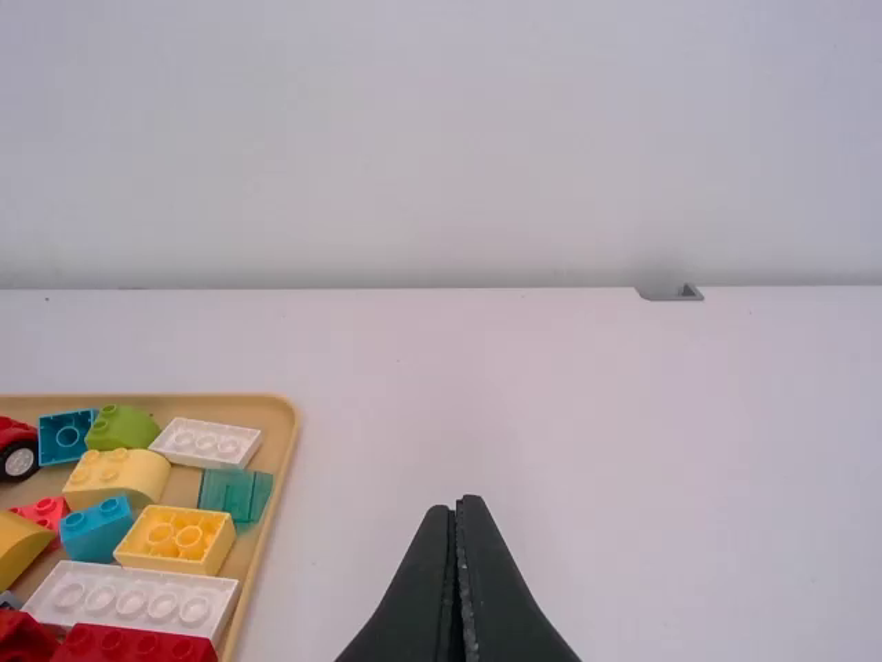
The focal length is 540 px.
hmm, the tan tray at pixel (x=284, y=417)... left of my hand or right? left
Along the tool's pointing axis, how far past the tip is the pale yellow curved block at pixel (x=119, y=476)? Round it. approx. 18cm
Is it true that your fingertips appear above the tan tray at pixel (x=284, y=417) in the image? no
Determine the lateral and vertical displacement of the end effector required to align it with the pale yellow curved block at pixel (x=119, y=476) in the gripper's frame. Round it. 20cm left, 14cm down
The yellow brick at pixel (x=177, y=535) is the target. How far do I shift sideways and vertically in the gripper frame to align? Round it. 14cm left, 14cm down
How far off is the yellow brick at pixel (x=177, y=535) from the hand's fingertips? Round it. approx. 24cm
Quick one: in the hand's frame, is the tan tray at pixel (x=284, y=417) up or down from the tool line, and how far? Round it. 15cm down
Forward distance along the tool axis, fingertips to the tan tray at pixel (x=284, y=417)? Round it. approx. 26cm
